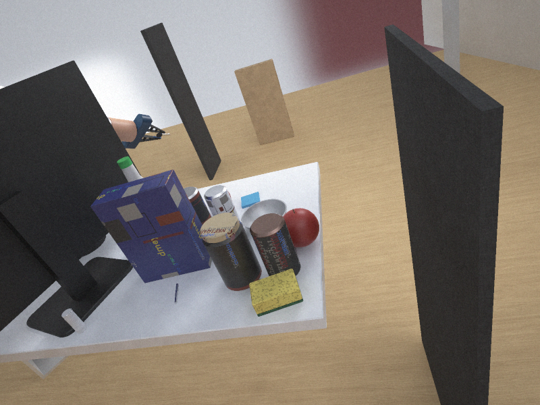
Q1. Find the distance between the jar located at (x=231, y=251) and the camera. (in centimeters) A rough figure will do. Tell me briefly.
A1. The jar located at (x=231, y=251) sits 62cm from the camera.

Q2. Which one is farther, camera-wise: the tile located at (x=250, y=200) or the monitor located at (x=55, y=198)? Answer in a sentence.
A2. As for the tile located at (x=250, y=200) and the monitor located at (x=55, y=198), the farther away is the tile.

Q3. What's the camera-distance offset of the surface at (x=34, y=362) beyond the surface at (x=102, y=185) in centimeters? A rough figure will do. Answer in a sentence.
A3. The distance from the camera to the surface at (x=34, y=362) minus the distance to the surface at (x=102, y=185) comes out to 116cm.

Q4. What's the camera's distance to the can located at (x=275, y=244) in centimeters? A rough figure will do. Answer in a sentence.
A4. From the look of it, the can located at (x=275, y=244) is 61cm from the camera.

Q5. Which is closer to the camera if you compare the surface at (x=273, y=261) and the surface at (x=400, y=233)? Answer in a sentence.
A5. Of the surface at (x=273, y=261) and the surface at (x=400, y=233), the lower depth value goes to the surface at (x=273, y=261).

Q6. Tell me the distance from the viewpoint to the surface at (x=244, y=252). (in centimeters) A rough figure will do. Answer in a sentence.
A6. Looking through the camera, the surface at (x=244, y=252) is about 64cm away.

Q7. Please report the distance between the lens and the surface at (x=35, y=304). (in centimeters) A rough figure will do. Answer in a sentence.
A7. The surface at (x=35, y=304) has a depth from the camera of 86cm.

